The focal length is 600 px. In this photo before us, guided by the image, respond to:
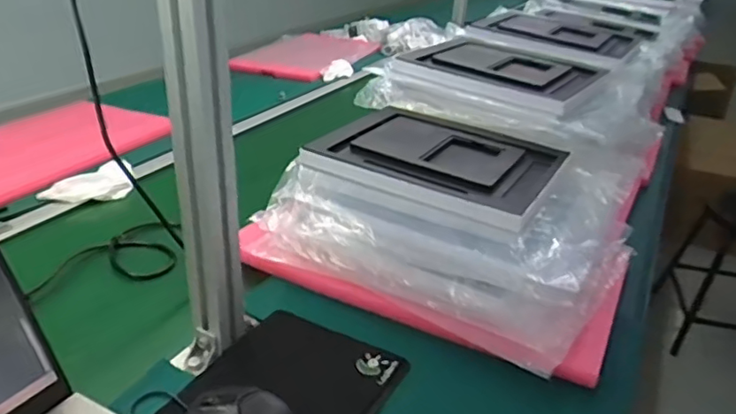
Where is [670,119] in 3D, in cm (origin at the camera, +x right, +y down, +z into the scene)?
(63.9, -18.4, 127.5)

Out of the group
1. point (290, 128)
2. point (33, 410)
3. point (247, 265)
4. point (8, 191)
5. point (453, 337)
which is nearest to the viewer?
point (33, 410)

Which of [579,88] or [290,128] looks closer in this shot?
[579,88]

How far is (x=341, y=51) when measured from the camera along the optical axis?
1.99 metres

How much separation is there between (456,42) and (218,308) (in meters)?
0.77

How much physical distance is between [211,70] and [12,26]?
619 mm

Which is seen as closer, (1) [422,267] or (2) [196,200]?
(2) [196,200]

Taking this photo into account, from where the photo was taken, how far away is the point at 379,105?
3.302ft

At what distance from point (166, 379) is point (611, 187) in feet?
1.94

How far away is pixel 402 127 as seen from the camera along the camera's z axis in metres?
0.89

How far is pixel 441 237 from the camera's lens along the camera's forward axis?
70.9cm

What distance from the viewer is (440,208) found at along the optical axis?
28.71 inches

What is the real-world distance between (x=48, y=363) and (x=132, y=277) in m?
0.26

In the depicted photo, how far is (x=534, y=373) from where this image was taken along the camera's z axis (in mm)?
636

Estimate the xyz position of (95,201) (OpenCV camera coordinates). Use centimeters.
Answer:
(-46.5, -1.0, 103.0)

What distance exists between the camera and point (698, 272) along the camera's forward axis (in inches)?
75.04

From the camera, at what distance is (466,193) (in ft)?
2.39

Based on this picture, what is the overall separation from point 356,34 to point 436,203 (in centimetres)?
147.2

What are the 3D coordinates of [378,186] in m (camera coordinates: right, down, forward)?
(0.013, -0.027, 0.771)

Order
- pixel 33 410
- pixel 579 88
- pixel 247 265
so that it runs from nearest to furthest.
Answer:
1. pixel 33 410
2. pixel 247 265
3. pixel 579 88

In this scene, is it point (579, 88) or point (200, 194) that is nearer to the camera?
point (200, 194)

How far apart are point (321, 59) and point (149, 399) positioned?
1.53 meters

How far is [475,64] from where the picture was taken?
117.6 cm
